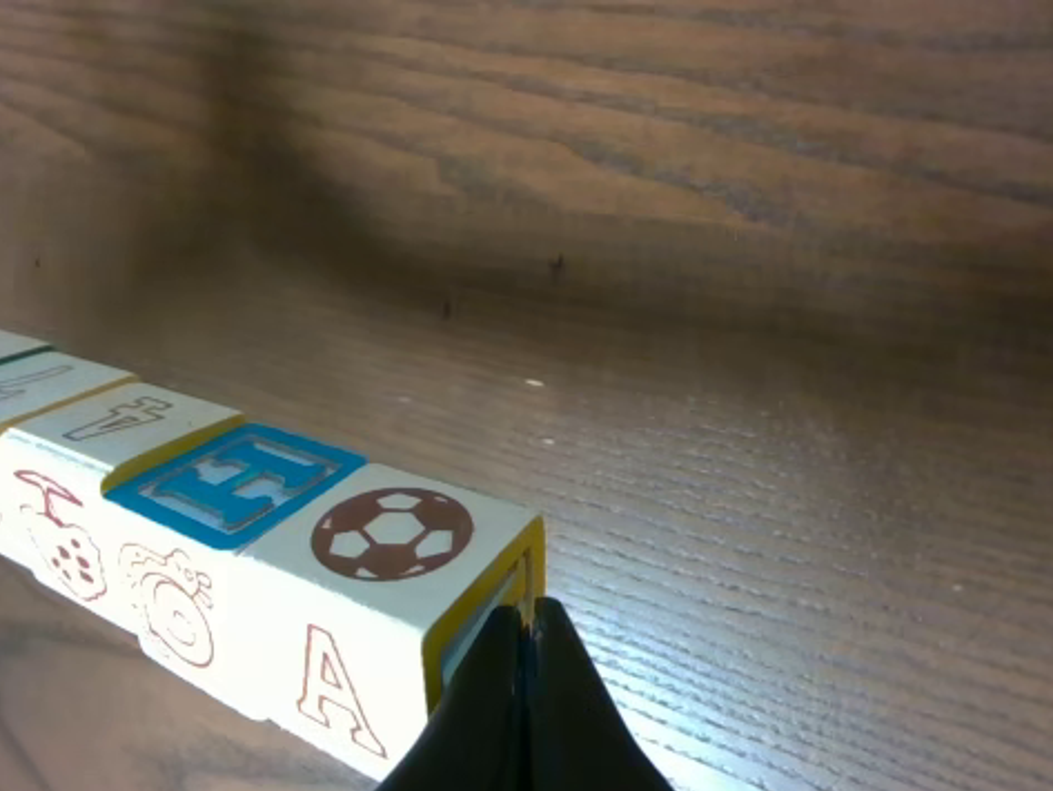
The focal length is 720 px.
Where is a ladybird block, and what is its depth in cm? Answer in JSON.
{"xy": [90, 444], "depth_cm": 12.1}
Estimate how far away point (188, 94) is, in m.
0.280
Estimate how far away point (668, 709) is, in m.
0.190
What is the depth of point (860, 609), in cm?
17.5
